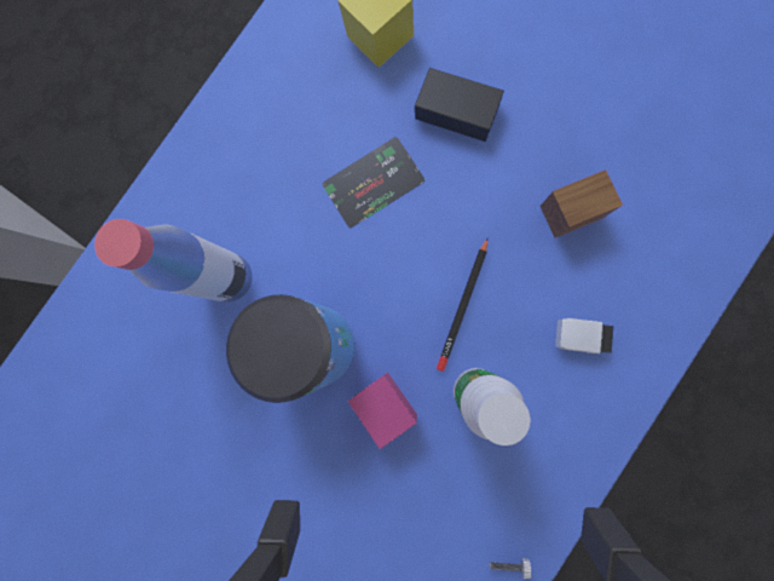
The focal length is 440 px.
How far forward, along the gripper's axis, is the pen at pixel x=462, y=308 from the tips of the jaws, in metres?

0.248

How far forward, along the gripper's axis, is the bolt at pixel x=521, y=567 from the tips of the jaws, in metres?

0.183

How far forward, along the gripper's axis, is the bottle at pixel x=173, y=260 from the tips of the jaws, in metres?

0.162

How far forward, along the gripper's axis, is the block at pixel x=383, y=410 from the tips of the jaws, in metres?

0.198

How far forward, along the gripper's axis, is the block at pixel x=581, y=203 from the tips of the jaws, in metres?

0.232

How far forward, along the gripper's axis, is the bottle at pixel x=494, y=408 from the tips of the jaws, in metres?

0.109

